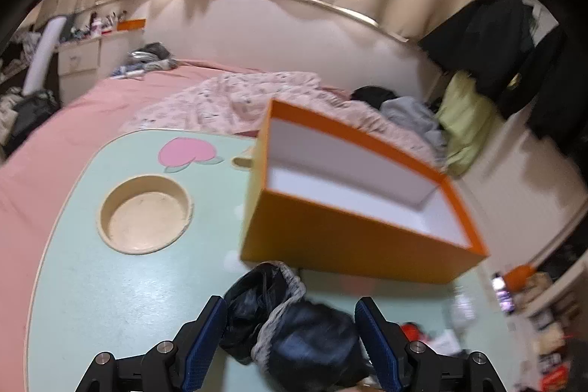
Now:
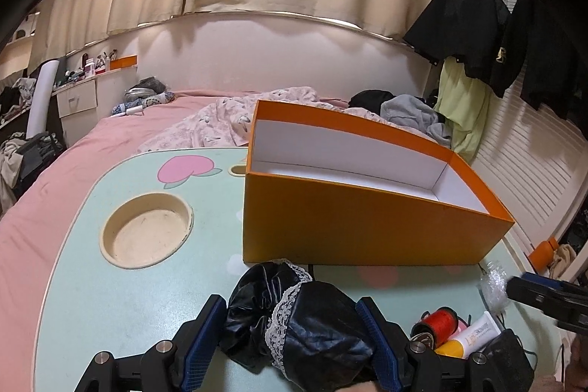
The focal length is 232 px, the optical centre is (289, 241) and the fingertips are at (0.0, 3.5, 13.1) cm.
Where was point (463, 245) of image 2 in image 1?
[437, 271]
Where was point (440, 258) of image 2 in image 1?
[415, 276]
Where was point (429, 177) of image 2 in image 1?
[418, 195]
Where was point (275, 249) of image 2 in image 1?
[272, 253]
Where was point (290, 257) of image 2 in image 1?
[284, 261]
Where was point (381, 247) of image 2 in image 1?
[365, 264]
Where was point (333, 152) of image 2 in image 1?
[334, 159]
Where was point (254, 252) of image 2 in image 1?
[251, 253]
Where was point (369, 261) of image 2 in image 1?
[352, 272]
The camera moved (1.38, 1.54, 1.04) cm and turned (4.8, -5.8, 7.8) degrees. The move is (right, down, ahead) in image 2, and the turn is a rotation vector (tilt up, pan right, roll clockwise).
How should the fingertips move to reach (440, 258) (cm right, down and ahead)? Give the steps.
Same point in image 1: (415, 276)
Lens distortion: significant, but it mostly cancels in the depth
Without the rotation = (415, 276) rotated by (-4.8, 5.8, -7.8) degrees = (455, 278)
Disparity in y = 278 - 258 = 20 px
Pixels from centre = 278 - 241 = 37 px
Depth = (focal length * move down - pixels from centre * move ahead) / disparity = (232 * 1.54 - 37 * 1.04) / 20 = (357.28 - 38.48) / 20 = 318.8 / 20 = 15.9 cm
Right of the camera: about 12.3 cm
Down from the camera: about 1.4 cm
From the fingertips = (right, down, depth) - fingertips = (12.3, 1.4, 15.9) - (0.0, 3.5, 13.1) = (12.3, -2.1, 2.8) cm
Would the fingertips close on that exact spot? no
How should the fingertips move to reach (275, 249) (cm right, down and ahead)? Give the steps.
Same point in image 1: (272, 253)
Lens distortion: small
Without the rotation = (272, 253) rotated by (-4.8, 5.8, -7.8) degrees = (299, 273)
Disparity in x = 299 - 275 = 24 px
Pixels from centre = 299 - 289 = 10 px
Depth = (focal length * move right - pixels from centre * move ahead) / disparity = (232 * 1.38 - 10 * 1.04) / 24 = (320.16 - 10.4) / 24 = 309.76 / 24 = 12.9 cm
Right of the camera = (x - centre x) * depth / focal length = (275 - 289) * 12.9 / 232 = -0.8 cm
Down from the camera = (y - centre y) * depth / focal length = (249 - 241) * 12.9 / 232 = 0.4 cm
From the fingertips = (right, down, depth) - fingertips = (-0.8, 0.4, 12.9) - (0.0, 3.5, 13.1) = (-0.8, -3.1, -0.2) cm
Would the fingertips close on that exact spot? no
